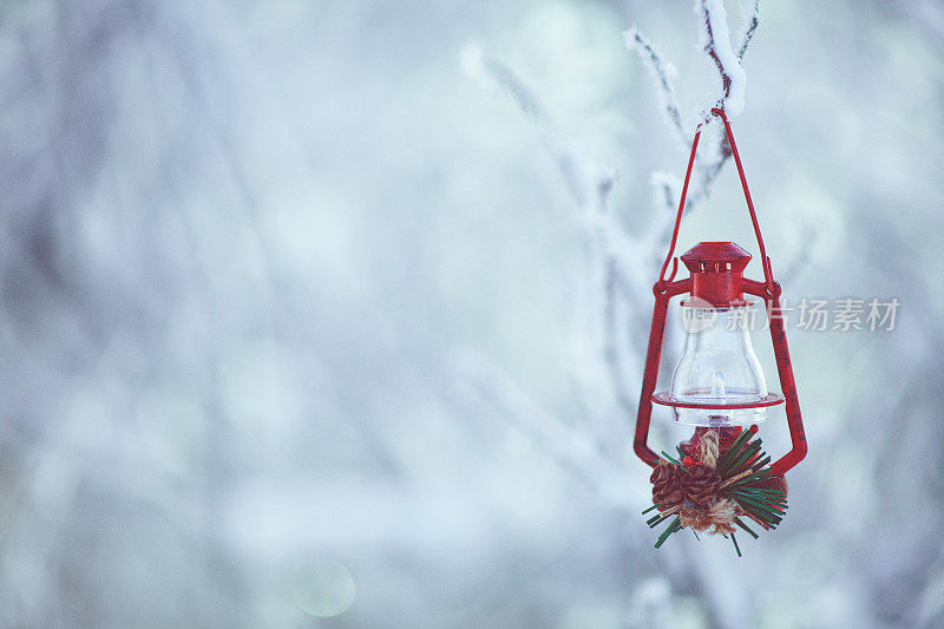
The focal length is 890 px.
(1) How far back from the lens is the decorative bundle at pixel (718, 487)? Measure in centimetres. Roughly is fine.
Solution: 28cm
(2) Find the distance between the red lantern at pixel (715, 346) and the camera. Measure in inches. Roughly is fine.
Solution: 12in
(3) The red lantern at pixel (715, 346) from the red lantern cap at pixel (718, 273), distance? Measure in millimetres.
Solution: 29mm
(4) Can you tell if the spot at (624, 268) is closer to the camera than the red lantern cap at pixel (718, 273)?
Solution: no
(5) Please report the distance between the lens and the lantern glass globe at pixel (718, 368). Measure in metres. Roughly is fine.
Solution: 0.30m
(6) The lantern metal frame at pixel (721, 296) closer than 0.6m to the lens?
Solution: yes
